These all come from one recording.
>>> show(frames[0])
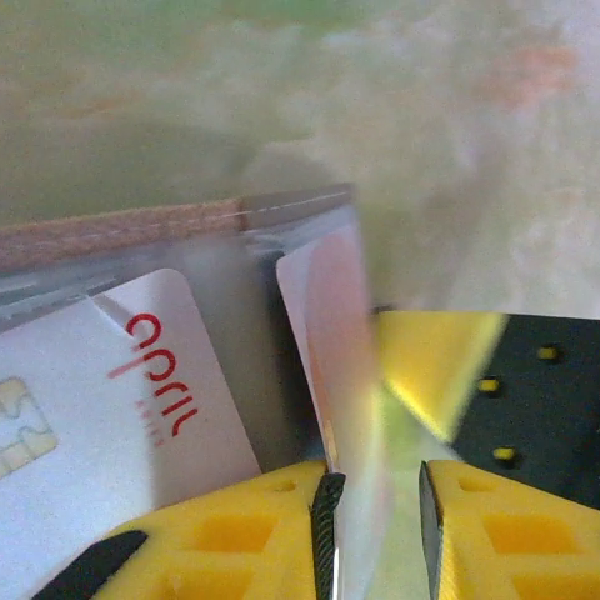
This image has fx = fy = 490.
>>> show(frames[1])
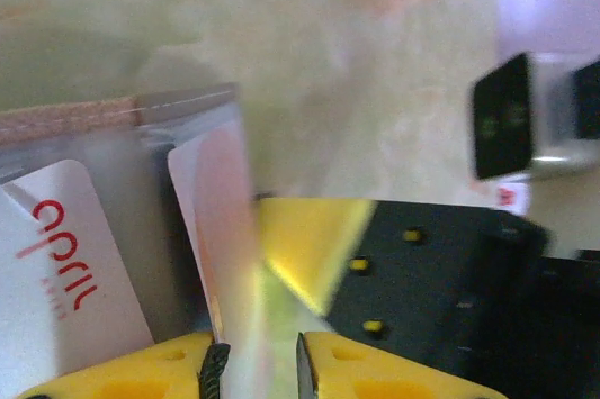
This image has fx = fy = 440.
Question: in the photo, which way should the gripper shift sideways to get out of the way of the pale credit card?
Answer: Right.

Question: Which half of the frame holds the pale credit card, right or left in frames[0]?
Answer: Left.

